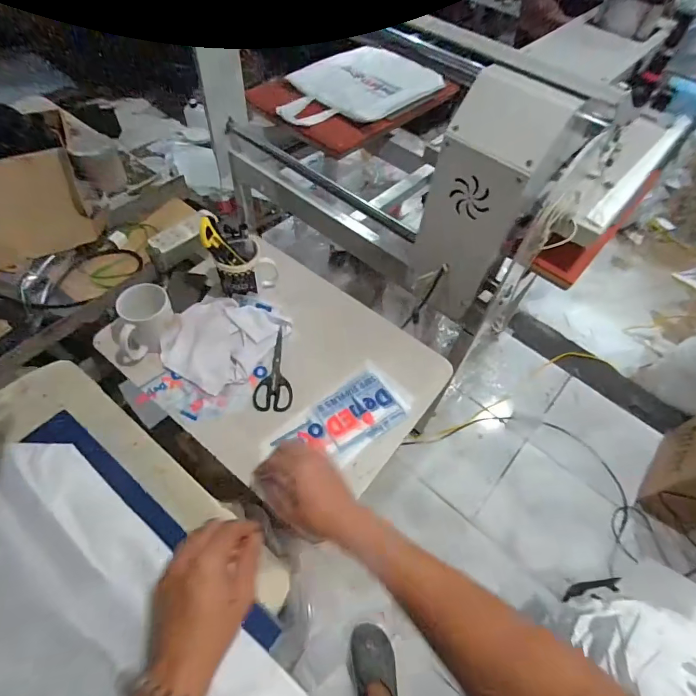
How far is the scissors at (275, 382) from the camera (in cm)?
72.7
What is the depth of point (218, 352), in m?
0.724
